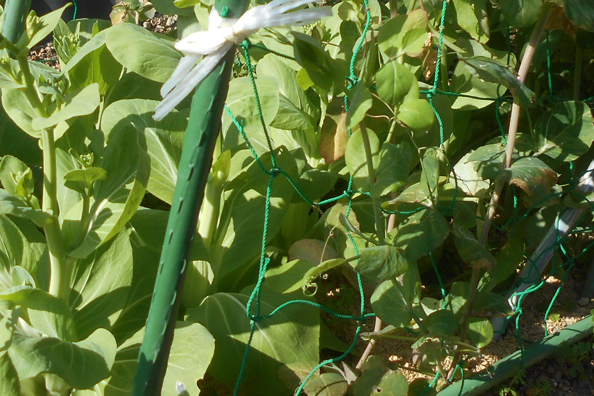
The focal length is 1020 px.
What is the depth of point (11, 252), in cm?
64.9
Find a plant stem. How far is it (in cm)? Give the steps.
Pixel: (53, 211)
Edge pixels: (44, 130), (60, 297)
Apparent span = √((60 - 44)² + (297 - 130)²) = 168 px
True span ≈ 10.3 cm
Distance from the camera = focal length × true span / apparent span = 1020 × 10.3 / 168 = 62.5 cm
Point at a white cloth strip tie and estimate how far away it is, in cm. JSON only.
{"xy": [234, 35], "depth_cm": 49.2}
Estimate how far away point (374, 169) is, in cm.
64.8
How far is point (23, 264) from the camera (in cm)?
65.5
